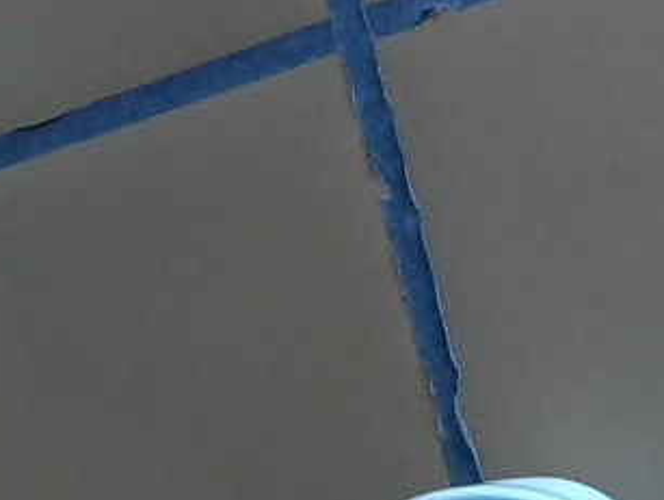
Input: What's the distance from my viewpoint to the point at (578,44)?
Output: 9.8 inches
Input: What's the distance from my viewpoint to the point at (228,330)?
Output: 10.9 inches
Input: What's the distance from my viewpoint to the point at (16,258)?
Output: 11.8 inches
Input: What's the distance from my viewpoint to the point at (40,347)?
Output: 11.6 inches
